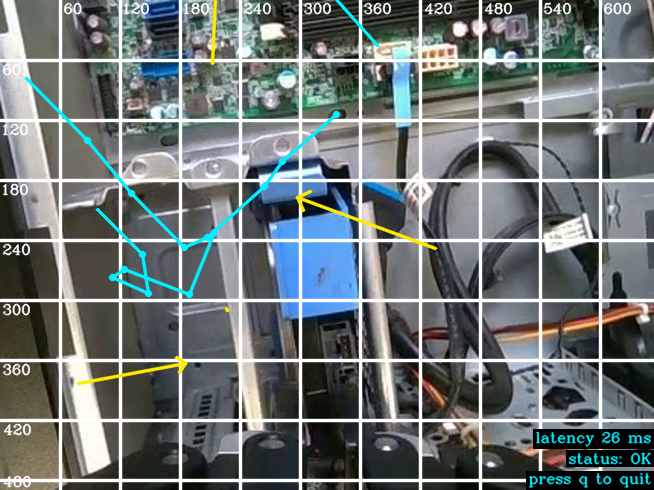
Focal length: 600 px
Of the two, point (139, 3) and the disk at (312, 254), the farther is point (139, 3).
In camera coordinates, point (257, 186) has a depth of fifteen centimetres.
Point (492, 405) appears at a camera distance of twenty-three centimetres.
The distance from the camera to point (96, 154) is twenty-six centimetres.
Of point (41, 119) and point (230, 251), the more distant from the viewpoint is point (230, 251).
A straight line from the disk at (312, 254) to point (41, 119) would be eight centimetres long.
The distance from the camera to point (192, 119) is twenty-nine centimetres.
